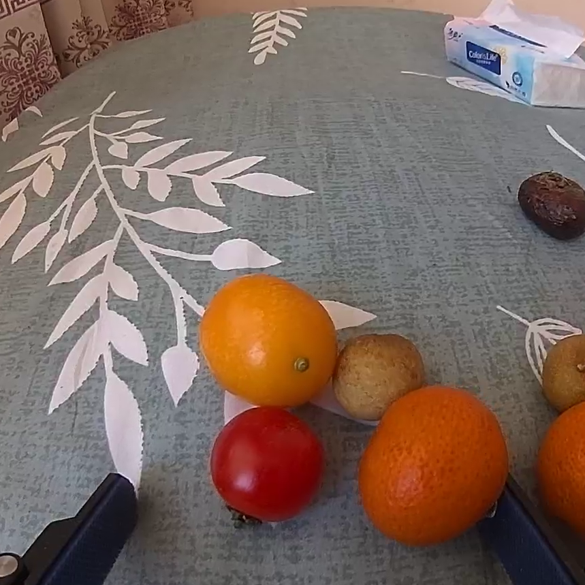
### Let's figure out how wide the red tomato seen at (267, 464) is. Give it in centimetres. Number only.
2.8

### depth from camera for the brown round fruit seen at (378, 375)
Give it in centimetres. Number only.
10.8

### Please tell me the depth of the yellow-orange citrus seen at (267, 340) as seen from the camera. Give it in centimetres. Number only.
10.4

